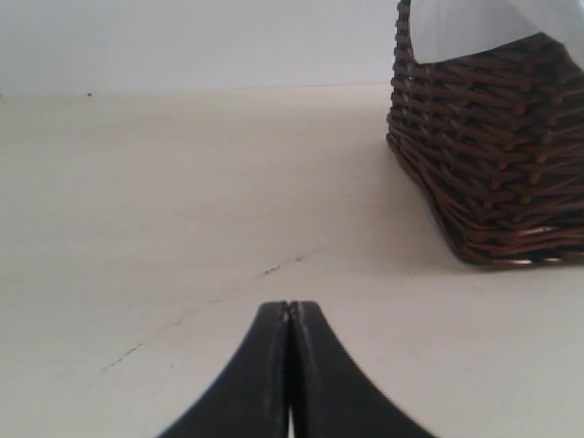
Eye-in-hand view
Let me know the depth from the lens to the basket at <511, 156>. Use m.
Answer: around 0.346 meters
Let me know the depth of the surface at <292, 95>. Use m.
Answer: around 0.653 meters
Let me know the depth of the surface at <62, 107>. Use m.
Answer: around 0.640 meters
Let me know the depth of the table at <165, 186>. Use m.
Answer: around 0.485 meters
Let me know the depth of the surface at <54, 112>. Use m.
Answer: around 0.629 meters
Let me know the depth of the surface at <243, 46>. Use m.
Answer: around 0.643 meters
